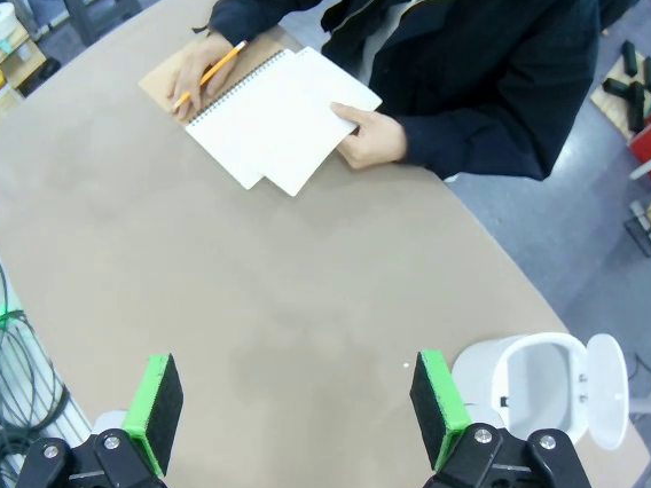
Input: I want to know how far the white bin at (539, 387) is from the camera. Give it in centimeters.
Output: Somewhere near 47.0 cm.
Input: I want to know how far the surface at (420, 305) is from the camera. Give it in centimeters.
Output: Somewhere near 52.8 cm.
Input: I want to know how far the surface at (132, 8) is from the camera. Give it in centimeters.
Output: Somewhere near 169.8 cm.
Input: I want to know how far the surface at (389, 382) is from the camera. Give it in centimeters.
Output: Somewhere near 50.1 cm.
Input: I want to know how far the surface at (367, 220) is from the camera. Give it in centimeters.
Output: Somewhere near 55.6 cm.
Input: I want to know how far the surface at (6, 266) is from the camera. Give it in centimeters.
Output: Somewhere near 51.7 cm.
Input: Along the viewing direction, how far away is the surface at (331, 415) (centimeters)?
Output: Roughly 48.8 cm.
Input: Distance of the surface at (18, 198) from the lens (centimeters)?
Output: That's 54.6 cm.
